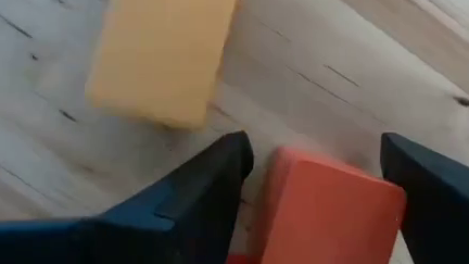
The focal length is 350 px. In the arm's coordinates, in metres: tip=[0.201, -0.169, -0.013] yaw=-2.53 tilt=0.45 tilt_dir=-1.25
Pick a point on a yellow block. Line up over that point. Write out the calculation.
Yellow block: pixel (173, 10)
Going straight down, the gripper lands at: (316, 146)
Offset right in the picture ≈ -0.041 m
Offset up in the picture ≈ 0.036 m
Picture right, in the arm's axes = (cos(yaw), sin(yaw)) = (cos(-2.53), sin(-2.53)) = (-0.819, -0.574)
Picture up, in the arm's axes = (-sin(yaw), cos(yaw)) = (0.574, -0.819)
Move = offset right × picture right + offset up × picture up = -0.041 × (-0.819, -0.574) + 0.036 × (0.574, -0.819) = (0.054, -0.006) m
Target = tip + move = (0.201, -0.169) + (0.054, -0.006) = (0.255, -0.175) m
Distance to move = √(0.054² + (-0.006)²) = 0.054 m
Lined up to begin with (within 0.02 m)? 0.054 ≥ 0.02, so no
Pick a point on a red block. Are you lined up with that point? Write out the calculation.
Red block: pixel (325, 215)
Going straight down, the gripper lands at: (316, 146)
Offset right in the picture ≈ -0.004 m
Offset up in the picture ≈ -0.013 m
Picture right, in the arm's axes = (cos(yaw), sin(yaw)) = (cos(-2.53), sin(-2.53)) = (-0.819, -0.574)
Picture up, in the arm's axes = (-sin(yaw), cos(yaw)) = (0.574, -0.819)
Move = offset right × picture right + offset up × picture up = -0.004 × (-0.819, -0.574) + (-0.013) × (0.574, -0.819) = (-0.004, 0.013) m
Target = tip + move = (0.201, -0.169) + (-0.004, 0.013) = (0.197, -0.156) m
Distance to move = √((-0.004)² + 0.013²) = 0.014 m
Lined up (within 0.02 m)? 0.014 < 0.02, so yes
